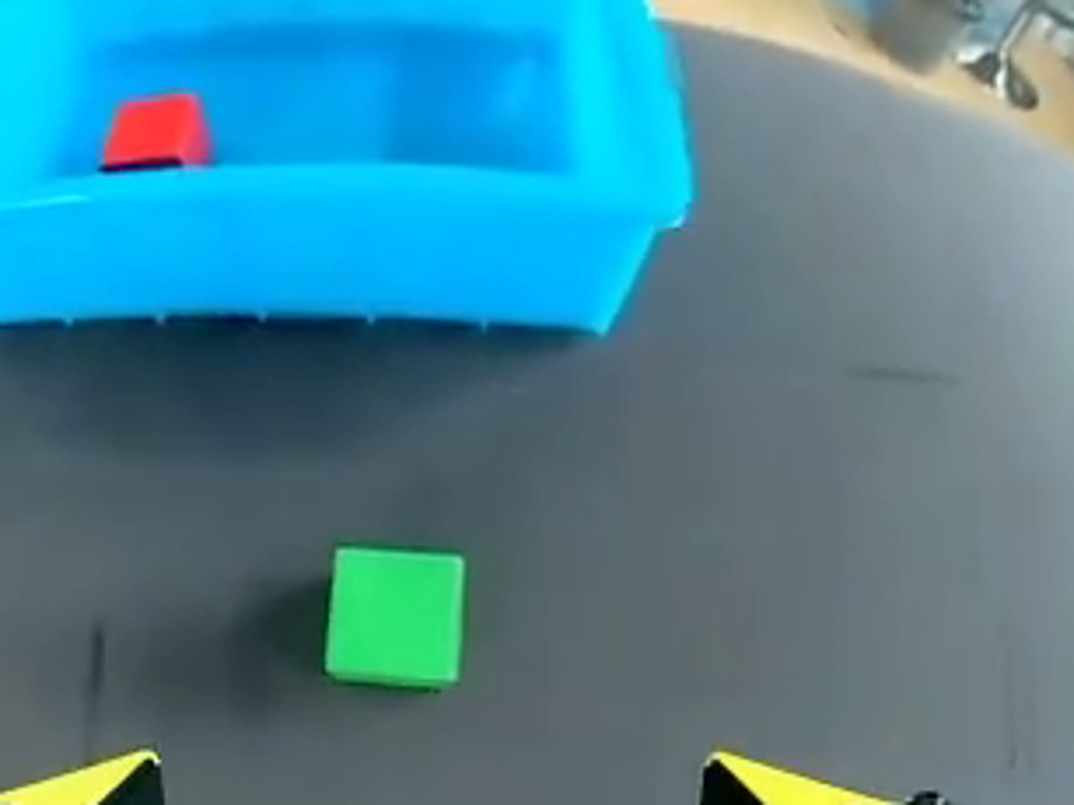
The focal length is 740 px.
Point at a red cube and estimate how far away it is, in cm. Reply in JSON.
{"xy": [155, 131], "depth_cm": 20.7}
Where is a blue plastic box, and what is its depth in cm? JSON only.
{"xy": [292, 274], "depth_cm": 19.7}
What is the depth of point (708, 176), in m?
0.250
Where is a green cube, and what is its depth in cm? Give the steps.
Position in the image: (397, 614)
Edge pixels: (391, 688), (399, 551)
Size in the image = √((399 − 391)² + (688 − 551)²) = 137 px
Actual size ≈ 3.2 cm
Distance from the camera = focal length × actual size ÷ size in the image = 740 × 3.2 ÷ 137 = 17.3 cm
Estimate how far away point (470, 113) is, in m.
0.252
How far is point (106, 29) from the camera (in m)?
0.242
